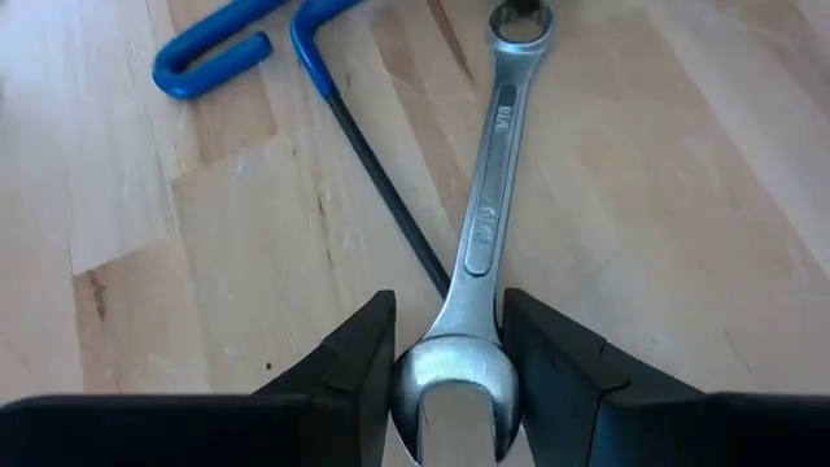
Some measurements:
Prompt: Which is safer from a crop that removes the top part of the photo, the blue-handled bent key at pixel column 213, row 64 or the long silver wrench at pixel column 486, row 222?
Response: The long silver wrench

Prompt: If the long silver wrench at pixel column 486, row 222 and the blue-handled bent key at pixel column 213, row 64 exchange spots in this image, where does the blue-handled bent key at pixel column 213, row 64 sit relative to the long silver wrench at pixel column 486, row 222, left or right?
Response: Right

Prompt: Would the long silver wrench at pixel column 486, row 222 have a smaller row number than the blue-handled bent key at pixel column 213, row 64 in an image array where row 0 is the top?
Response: No

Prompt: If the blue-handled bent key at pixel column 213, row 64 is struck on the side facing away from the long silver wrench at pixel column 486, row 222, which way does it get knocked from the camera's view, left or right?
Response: Right

